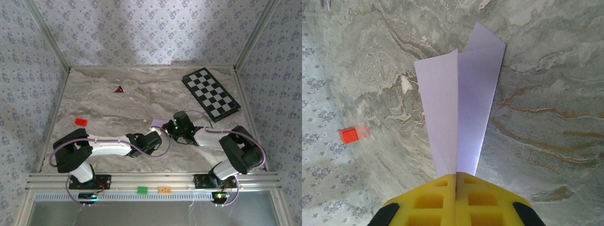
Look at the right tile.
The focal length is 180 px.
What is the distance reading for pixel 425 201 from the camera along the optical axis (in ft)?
0.238

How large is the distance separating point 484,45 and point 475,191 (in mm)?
73

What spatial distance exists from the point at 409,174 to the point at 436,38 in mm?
182

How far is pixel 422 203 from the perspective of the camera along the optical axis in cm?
7.2

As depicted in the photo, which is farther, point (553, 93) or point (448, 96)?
point (448, 96)

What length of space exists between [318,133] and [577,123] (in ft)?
2.352

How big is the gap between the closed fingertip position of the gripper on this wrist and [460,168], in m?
0.034

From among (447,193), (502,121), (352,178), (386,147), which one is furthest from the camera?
(352,178)

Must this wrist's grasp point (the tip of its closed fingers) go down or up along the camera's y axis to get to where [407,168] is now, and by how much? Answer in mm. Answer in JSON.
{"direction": "down", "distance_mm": 37}

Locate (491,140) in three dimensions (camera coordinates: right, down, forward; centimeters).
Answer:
(2.4, 1.7, 11.4)

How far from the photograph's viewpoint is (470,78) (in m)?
0.105

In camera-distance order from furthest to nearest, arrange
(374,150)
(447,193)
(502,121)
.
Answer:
1. (374,150)
2. (502,121)
3. (447,193)

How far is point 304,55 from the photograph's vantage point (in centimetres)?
60.7

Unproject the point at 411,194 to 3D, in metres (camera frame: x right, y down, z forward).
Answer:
(-0.016, 0.031, 0.070)

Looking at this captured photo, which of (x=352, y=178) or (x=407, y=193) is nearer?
(x=407, y=193)

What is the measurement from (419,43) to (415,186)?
0.592ft

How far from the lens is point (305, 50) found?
2.002 feet

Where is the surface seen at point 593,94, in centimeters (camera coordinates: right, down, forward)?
(5.2, -0.7, 6.8)

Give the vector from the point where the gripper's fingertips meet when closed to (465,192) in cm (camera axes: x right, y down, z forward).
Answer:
(0.4, -0.5, -2.2)

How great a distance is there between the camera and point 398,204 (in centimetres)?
6.4

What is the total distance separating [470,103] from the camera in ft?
0.355

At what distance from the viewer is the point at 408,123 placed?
200 millimetres

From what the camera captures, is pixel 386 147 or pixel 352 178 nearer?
pixel 386 147

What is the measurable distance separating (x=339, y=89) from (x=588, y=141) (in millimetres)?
539

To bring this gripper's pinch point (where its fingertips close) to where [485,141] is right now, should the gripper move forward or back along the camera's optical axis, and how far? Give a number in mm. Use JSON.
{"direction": "forward", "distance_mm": 25}

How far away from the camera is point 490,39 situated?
95mm

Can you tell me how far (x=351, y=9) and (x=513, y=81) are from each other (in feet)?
0.837
